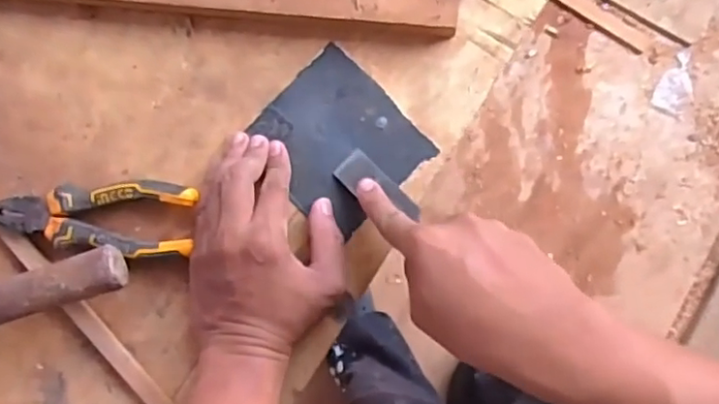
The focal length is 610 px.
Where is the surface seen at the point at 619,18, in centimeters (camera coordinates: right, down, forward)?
(53.7, -37.8, 131.1)

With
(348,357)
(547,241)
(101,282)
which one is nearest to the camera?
(101,282)

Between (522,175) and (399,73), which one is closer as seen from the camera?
(399,73)

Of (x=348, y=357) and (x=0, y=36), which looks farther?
(x=348, y=357)

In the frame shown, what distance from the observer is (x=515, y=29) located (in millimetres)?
449

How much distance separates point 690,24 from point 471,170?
53.0 centimetres

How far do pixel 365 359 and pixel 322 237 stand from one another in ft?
2.338

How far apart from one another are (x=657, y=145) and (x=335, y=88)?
1049 millimetres

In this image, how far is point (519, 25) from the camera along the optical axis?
0.449 meters

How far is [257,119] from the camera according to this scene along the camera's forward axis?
45.0 centimetres

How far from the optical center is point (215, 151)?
1.461 ft

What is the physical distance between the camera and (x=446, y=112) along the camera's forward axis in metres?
0.449

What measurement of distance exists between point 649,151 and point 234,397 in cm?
117.0

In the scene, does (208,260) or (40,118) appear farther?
(40,118)

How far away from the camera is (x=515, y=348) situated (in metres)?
0.315

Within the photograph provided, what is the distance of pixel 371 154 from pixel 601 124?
3.238 ft

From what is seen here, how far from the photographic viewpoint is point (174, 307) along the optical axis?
445mm

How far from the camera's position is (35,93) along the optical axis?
1.477 ft

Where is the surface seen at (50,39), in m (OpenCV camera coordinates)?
(-0.231, -0.121, 0.449)

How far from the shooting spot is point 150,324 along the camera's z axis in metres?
0.445

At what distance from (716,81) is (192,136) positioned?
1.222 meters

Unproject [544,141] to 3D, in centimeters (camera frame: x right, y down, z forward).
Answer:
(38.1, -12.3, 129.7)

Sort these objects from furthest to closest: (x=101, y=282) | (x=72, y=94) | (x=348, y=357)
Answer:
(x=348, y=357)
(x=72, y=94)
(x=101, y=282)
